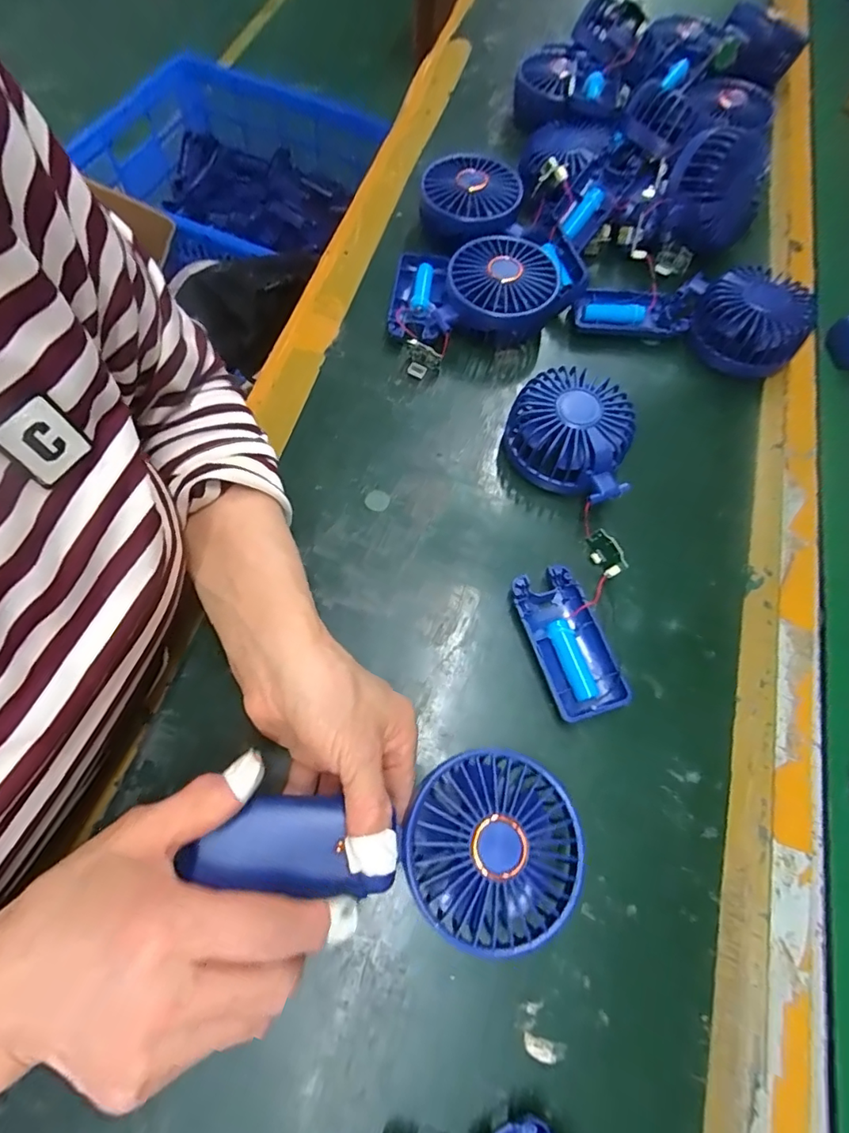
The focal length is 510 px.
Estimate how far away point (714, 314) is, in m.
0.39
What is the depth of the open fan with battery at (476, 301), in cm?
40.6
